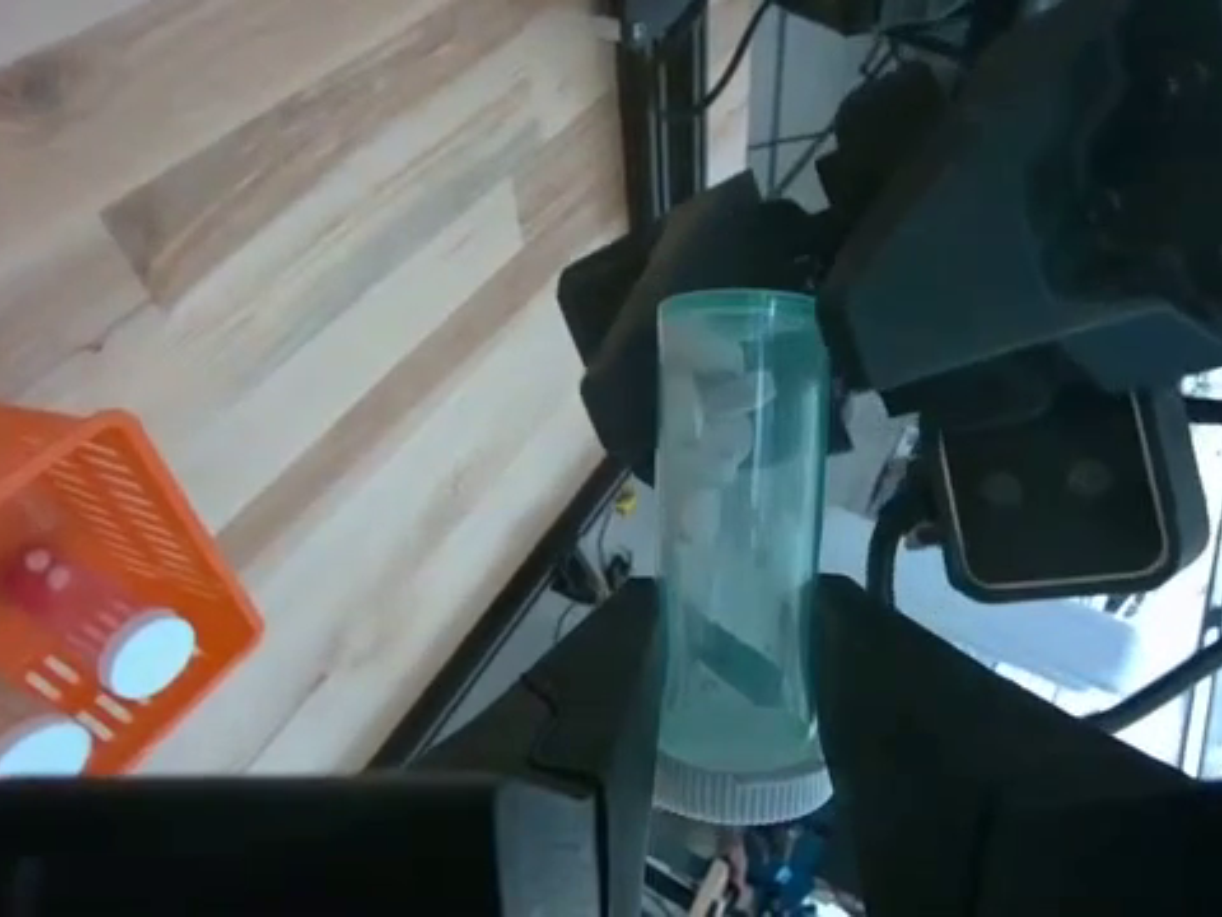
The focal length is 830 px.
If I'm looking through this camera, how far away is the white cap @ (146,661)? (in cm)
24.3 centimetres
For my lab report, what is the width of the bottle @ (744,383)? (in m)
0.018 metres
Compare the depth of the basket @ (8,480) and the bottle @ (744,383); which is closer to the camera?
the bottle
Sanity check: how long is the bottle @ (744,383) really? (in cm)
6.2 centimetres
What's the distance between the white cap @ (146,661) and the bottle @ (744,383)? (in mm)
229 millimetres
